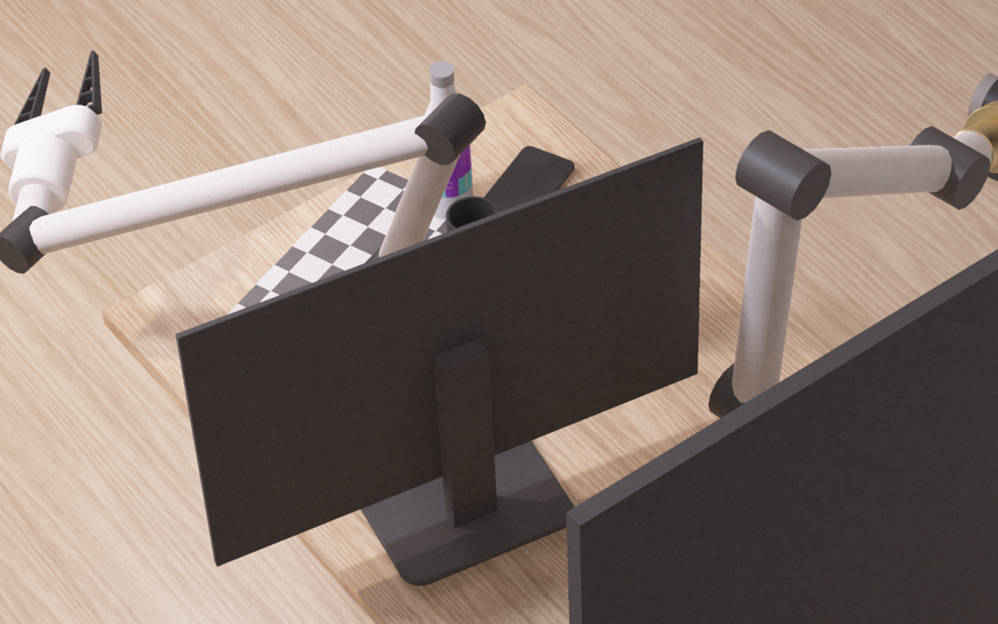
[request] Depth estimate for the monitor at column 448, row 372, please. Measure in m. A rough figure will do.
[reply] 3.1m
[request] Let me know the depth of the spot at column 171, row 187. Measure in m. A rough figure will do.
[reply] 3.4m
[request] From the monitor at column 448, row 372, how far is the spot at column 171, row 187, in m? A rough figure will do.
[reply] 0.4m
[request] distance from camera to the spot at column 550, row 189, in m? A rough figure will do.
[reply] 3.7m
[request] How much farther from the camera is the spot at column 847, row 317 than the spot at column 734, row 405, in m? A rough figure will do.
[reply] 1.2m
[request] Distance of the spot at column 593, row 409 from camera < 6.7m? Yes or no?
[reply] Yes
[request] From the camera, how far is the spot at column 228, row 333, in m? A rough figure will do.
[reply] 3.0m
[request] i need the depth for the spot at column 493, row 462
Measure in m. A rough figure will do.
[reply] 3.3m
